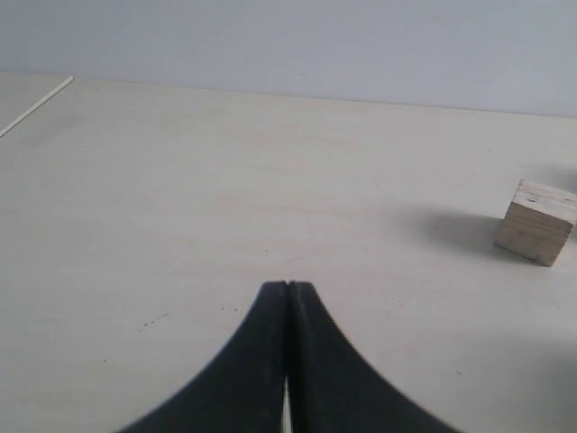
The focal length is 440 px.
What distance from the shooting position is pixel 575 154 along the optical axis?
55.6 cm

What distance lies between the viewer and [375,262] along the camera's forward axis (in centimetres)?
38.6

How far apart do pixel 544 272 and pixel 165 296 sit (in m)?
0.32

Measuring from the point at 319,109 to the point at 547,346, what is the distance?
41.6 cm

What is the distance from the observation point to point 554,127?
61.8 centimetres

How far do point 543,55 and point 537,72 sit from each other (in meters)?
0.02

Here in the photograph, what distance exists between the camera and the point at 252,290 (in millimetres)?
354

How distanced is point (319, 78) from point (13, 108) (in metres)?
0.42

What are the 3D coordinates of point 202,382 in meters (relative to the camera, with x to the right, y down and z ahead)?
(-0.013, 0.030, 0.071)

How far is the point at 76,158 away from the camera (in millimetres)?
505

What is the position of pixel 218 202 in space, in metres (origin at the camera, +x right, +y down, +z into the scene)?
(-0.069, 0.006, 0.447)

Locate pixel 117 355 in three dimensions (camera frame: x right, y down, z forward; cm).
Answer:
(-11.4, 10.8, 30.2)

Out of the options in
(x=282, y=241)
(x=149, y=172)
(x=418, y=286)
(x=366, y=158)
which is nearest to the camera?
(x=418, y=286)

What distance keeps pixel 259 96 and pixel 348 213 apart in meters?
0.30

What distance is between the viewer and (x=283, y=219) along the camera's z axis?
43.0 cm

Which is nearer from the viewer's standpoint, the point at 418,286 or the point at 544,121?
the point at 418,286

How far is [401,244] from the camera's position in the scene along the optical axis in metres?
0.41

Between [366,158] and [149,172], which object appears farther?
[366,158]

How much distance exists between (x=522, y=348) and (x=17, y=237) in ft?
1.37

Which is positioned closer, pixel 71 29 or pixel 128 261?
pixel 128 261

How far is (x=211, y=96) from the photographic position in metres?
0.66

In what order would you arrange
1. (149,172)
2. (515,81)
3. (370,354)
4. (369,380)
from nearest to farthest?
(369,380) < (370,354) < (149,172) < (515,81)

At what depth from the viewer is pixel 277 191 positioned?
0.47 m
